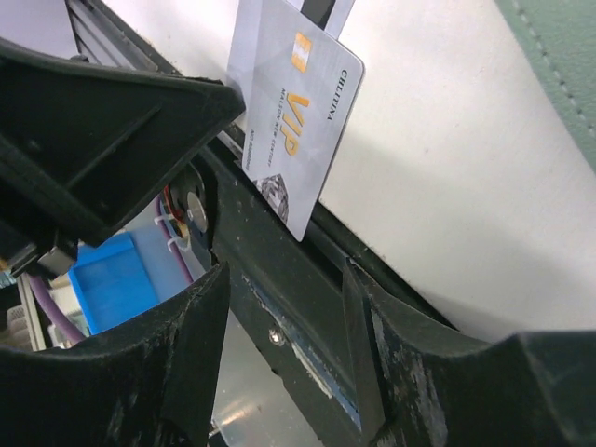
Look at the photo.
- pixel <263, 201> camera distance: 7.5 inches
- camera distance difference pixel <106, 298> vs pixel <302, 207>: 17.6 inches
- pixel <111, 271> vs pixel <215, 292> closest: pixel <215, 292>
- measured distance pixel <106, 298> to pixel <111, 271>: 1.8 inches
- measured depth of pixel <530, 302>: 3.4 inches
